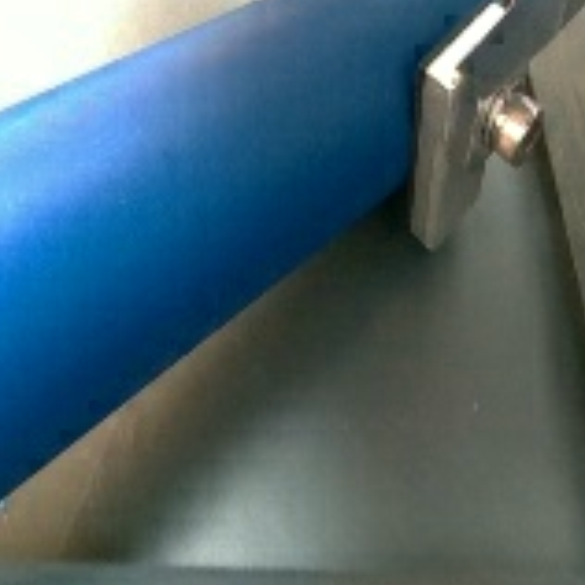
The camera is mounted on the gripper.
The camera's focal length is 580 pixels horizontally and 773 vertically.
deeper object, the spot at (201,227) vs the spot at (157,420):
the spot at (157,420)
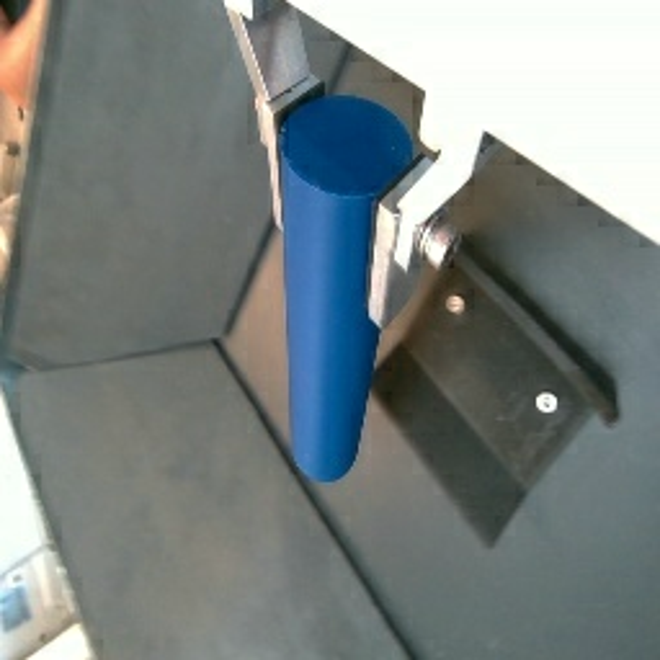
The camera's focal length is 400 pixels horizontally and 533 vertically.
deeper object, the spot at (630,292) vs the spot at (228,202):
the spot at (228,202)
